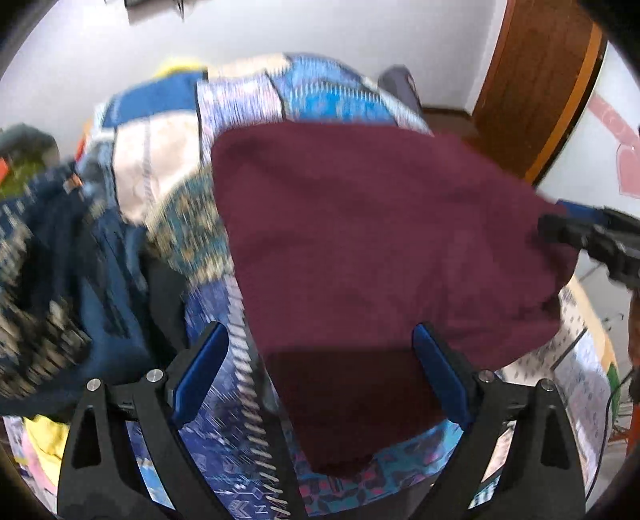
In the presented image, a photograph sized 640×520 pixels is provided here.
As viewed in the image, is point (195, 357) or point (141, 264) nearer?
point (195, 357)

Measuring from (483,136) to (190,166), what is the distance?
2016mm

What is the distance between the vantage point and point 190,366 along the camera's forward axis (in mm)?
75

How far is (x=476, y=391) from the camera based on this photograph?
0.063 metres

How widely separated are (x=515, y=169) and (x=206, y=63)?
202.3 cm

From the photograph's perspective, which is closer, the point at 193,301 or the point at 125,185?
the point at 193,301

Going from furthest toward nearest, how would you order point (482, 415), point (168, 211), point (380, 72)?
point (380, 72) > point (168, 211) > point (482, 415)

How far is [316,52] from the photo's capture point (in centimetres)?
94.4

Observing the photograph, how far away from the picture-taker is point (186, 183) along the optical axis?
0.302 m

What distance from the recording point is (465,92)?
1.382 m

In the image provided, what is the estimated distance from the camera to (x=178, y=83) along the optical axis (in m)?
0.402

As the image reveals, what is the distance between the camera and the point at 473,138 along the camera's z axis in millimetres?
1429

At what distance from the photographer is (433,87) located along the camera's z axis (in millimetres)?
1304

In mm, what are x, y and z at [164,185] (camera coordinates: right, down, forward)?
(-276, -130, 359)

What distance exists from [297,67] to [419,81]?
1283mm

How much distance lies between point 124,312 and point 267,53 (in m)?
1.275

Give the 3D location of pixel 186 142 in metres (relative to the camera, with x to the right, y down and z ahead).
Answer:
(-0.254, -0.220, 0.379)
